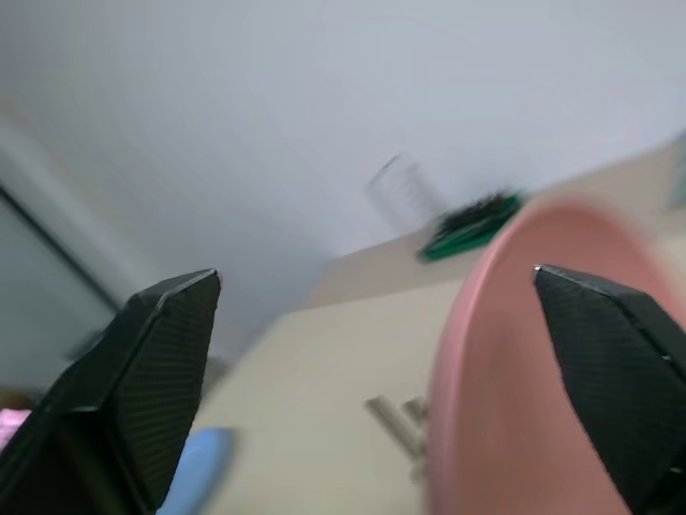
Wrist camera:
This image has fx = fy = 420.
Say the depth of the spot at 503,236. -> 12.5 cm
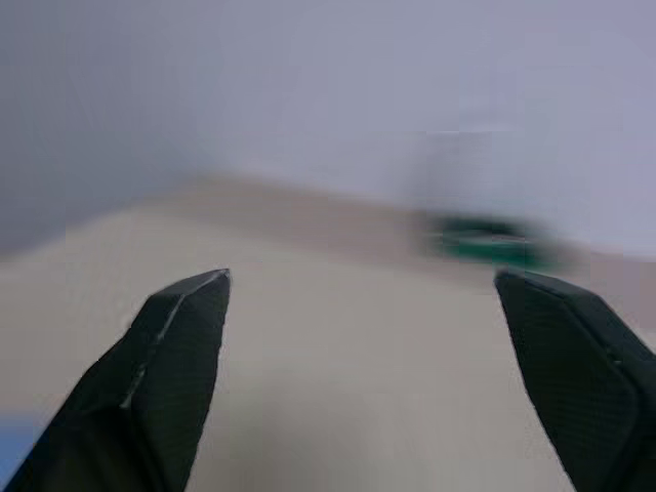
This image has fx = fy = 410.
Say the depth of the spot at 531,382. -> 8.5 cm
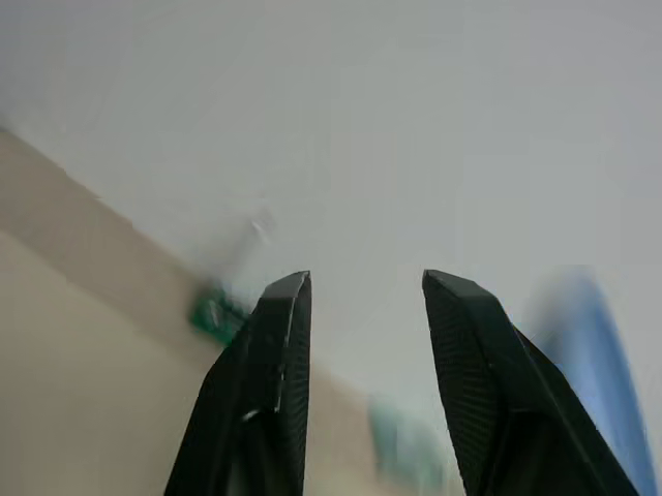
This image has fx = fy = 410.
Say the depth of the spot at 572,407. -> 6.4 cm
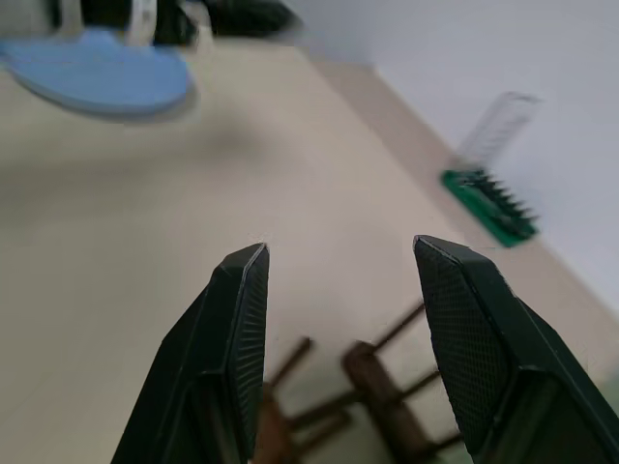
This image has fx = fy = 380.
Say the depth of the spot at 430,189. -> 57.6 cm
